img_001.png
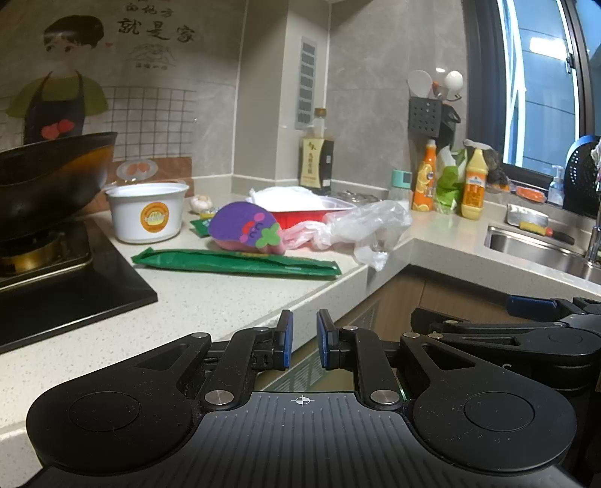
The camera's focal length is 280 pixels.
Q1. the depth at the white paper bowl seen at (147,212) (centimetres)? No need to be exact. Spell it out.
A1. Thirty-six centimetres

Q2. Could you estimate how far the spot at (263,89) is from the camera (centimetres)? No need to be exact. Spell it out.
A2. Seventy-two centimetres

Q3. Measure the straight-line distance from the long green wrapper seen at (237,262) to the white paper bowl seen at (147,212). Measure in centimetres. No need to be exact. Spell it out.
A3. Sixteen centimetres

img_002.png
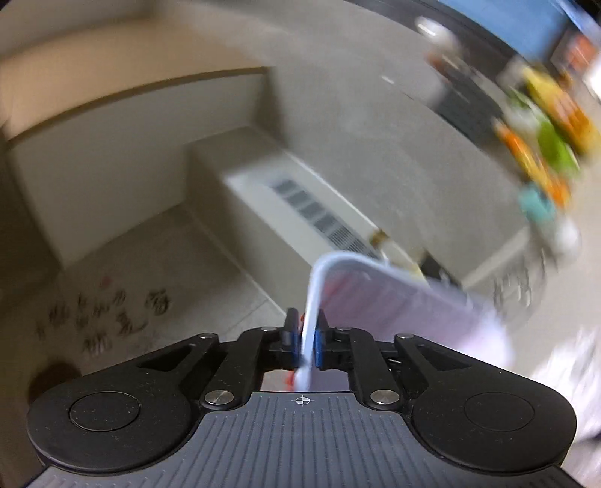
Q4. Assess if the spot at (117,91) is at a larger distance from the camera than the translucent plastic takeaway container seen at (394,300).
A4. Yes

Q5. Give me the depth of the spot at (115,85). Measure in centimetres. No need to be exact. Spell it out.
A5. Thirty-eight centimetres

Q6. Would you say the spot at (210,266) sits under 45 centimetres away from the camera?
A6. No

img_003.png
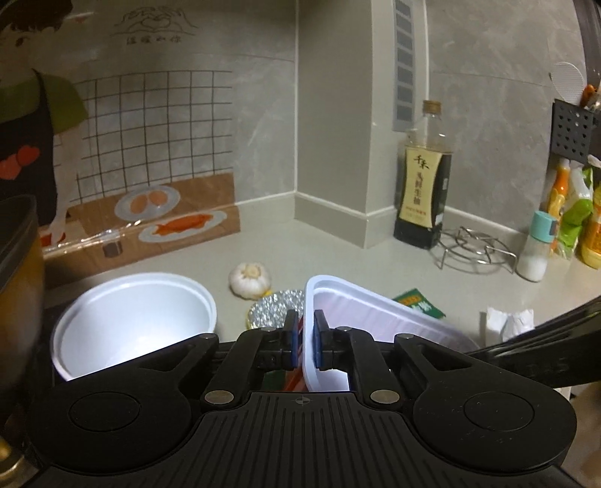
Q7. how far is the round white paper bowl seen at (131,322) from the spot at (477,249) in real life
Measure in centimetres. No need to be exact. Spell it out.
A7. Fifty-seven centimetres

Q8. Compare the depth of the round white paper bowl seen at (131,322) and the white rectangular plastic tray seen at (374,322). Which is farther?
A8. The round white paper bowl

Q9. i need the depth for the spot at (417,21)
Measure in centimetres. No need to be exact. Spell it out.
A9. Forty-one centimetres

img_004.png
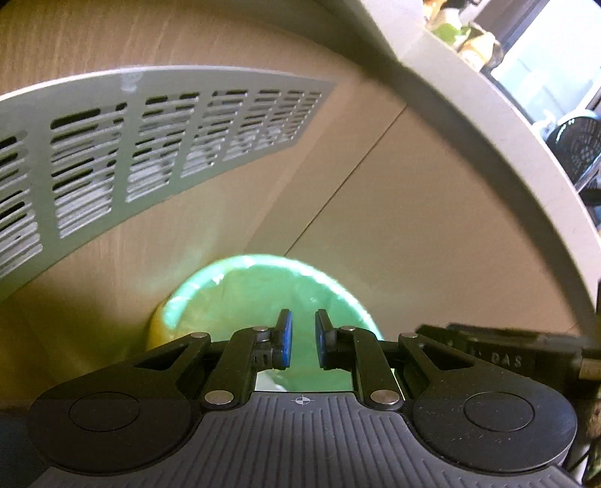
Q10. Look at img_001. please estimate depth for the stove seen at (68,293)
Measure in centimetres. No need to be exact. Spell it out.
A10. Twenty-one centimetres

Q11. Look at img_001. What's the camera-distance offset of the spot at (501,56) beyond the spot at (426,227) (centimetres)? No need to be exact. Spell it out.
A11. Fifteen centimetres

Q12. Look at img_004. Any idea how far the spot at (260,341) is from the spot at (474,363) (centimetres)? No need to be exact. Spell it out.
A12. Seven centimetres

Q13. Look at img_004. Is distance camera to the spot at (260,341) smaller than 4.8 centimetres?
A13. No

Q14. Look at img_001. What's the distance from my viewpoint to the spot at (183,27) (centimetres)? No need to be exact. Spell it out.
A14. Fifty-six centimetres

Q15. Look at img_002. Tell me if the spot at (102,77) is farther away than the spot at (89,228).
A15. No

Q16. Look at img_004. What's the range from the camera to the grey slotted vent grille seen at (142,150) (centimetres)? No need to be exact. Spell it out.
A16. Nine centimetres

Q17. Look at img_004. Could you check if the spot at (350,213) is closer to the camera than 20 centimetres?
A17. No

